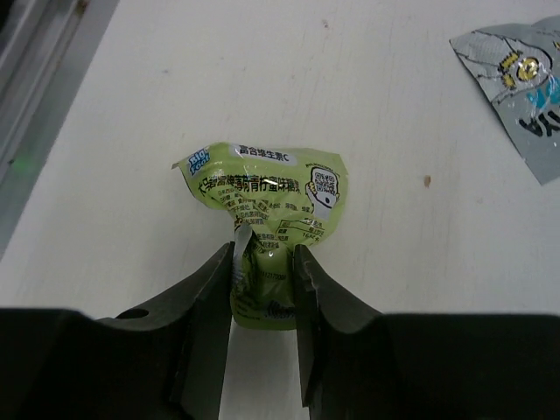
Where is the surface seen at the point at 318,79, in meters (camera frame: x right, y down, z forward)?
(0.023, -0.082, 0.206)

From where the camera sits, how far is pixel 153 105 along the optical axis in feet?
0.65

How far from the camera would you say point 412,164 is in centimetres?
19.1

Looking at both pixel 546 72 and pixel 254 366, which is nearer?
pixel 254 366

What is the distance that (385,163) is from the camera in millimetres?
190

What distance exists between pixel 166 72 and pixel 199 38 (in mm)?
31

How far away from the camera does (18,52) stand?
0.686 feet

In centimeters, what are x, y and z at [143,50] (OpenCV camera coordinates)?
(-8.4, -10.1, 20.9)

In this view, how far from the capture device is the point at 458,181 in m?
0.19

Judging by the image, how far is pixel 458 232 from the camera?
0.589ft

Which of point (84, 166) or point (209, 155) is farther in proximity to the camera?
point (84, 166)

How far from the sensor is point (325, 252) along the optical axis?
17.5 cm

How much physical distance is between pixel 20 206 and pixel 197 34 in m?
0.14

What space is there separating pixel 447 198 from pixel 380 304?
0.07 m

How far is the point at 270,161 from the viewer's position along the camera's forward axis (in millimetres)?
144

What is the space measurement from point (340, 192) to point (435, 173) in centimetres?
6.6

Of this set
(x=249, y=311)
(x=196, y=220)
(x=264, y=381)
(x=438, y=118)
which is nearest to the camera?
(x=249, y=311)

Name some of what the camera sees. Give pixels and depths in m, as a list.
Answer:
- light green packet (267, 197): 0.141 m
- silver packet (516, 79): 0.198 m
